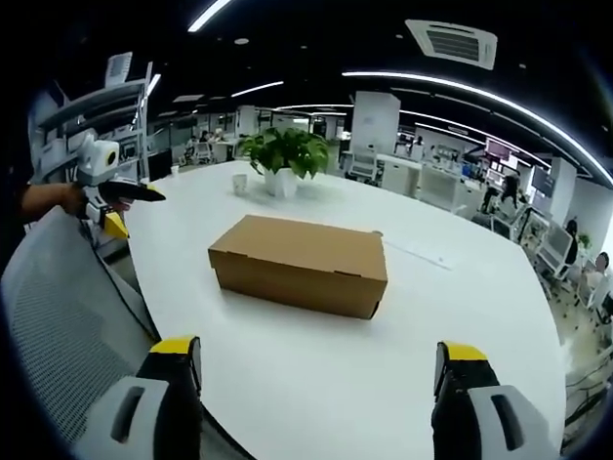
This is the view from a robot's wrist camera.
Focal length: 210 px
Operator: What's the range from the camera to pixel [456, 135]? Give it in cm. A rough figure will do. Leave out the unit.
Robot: 460
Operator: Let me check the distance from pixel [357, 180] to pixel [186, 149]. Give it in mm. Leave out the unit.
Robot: 5280
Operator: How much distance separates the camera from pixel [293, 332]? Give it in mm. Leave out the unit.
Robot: 293
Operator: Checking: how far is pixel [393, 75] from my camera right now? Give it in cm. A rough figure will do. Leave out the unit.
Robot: 305
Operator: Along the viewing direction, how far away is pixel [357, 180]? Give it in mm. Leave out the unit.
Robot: 3468
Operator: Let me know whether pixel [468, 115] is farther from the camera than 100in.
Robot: Yes
